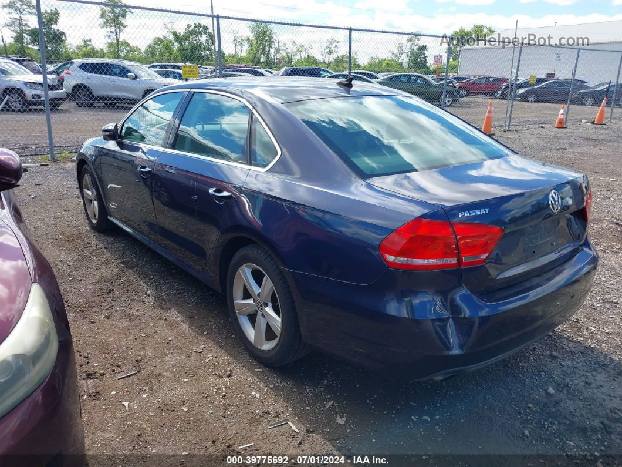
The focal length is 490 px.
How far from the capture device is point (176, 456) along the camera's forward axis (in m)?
2.28

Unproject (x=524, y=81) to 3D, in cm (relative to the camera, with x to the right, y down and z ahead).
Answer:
(1182, -839, 2736)

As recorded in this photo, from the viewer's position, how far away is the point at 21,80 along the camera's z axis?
14758 millimetres

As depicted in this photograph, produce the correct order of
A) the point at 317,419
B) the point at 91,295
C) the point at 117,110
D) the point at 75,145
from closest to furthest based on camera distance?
the point at 317,419 → the point at 91,295 → the point at 75,145 → the point at 117,110

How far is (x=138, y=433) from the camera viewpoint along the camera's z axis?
2416 millimetres

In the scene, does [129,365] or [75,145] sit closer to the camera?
[129,365]

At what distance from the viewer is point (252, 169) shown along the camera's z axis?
9.39 ft

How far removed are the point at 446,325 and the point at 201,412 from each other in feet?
4.39

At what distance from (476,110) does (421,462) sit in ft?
62.5

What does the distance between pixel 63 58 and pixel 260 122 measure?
28.5ft

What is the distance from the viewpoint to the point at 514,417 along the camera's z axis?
2525mm

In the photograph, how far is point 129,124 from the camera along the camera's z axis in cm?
438

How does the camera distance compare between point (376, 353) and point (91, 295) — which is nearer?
point (376, 353)

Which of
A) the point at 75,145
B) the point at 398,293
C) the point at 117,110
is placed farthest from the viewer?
the point at 117,110

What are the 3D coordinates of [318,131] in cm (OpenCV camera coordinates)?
(4, -57, 276)

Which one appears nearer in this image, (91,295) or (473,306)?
(473,306)

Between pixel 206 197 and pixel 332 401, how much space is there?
143 centimetres

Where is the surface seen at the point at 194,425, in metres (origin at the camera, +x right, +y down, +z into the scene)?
(-0.58, 0.96, 2.46)

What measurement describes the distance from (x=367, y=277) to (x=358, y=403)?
839 millimetres

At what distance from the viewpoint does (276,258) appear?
2598 mm

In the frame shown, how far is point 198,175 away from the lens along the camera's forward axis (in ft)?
10.4

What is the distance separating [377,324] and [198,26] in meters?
9.37

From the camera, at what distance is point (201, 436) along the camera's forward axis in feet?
7.86
